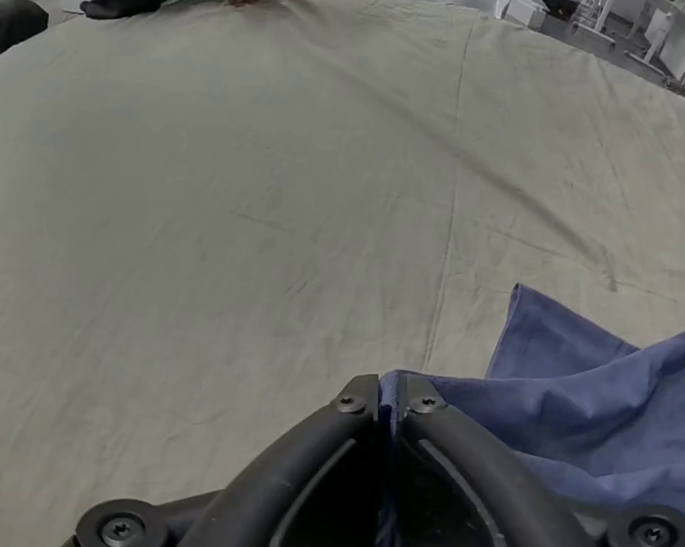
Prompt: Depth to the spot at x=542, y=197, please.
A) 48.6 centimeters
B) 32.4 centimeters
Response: B

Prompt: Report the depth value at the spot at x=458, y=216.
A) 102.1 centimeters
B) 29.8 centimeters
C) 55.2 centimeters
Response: B

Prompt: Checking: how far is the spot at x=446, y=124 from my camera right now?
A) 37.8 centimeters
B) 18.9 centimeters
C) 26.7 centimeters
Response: A

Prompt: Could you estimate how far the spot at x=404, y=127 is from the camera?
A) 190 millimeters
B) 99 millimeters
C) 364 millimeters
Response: C

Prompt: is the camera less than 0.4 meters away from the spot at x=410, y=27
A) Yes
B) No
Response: B

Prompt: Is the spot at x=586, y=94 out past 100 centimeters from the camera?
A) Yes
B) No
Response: B

